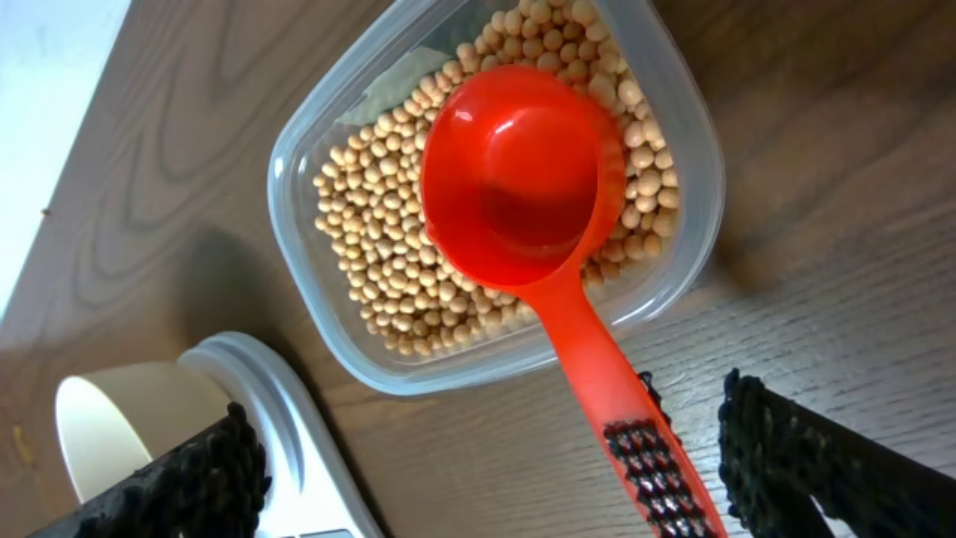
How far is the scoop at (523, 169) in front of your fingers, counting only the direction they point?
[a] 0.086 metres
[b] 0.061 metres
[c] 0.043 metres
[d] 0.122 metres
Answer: a
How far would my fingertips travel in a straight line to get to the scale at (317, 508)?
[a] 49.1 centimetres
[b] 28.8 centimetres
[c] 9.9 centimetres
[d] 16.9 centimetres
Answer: b
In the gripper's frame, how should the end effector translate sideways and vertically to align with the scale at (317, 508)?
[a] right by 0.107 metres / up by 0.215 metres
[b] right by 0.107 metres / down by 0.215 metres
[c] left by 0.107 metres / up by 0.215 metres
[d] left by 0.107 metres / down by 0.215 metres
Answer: d
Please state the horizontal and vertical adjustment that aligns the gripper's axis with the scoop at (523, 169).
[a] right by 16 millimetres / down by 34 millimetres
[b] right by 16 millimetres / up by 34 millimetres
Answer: b
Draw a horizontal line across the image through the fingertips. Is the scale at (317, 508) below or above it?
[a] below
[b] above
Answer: a
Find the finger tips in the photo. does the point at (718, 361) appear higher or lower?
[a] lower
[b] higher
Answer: b
